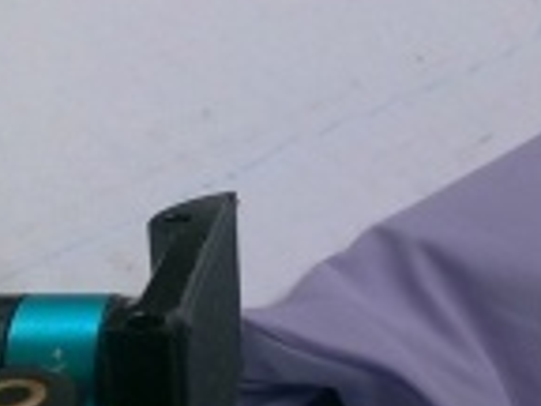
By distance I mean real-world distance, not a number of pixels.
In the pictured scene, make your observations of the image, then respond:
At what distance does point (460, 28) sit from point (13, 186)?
0.158 metres

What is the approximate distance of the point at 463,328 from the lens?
0.545 ft

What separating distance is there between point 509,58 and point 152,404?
220 millimetres

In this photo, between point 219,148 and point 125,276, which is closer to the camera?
point 125,276

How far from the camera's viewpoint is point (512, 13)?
289mm

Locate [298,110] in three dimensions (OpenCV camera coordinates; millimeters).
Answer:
(8, -25, 228)

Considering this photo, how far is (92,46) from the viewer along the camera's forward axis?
233 mm

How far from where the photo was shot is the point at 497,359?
163 mm

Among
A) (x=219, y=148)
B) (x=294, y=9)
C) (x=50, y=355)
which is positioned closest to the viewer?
(x=50, y=355)

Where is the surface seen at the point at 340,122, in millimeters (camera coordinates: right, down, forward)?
(20, -22, 228)

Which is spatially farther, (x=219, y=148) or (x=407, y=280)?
(x=219, y=148)

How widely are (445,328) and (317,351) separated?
3.2cm

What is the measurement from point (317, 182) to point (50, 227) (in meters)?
0.066

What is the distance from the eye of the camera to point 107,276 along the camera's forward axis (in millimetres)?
177

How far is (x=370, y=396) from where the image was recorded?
14.2 cm

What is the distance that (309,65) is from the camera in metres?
0.245

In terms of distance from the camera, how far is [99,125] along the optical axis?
0.211 m

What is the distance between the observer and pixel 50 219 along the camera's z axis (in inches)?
7.31

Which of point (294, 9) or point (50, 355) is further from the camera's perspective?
point (294, 9)

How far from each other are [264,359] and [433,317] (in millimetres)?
38

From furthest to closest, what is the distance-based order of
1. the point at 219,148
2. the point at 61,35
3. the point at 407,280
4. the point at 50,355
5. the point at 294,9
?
the point at 294,9 → the point at 61,35 → the point at 219,148 → the point at 407,280 → the point at 50,355

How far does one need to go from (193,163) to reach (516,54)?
0.126 m

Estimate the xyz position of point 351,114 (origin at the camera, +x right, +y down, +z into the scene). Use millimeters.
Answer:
(23, -25, 230)
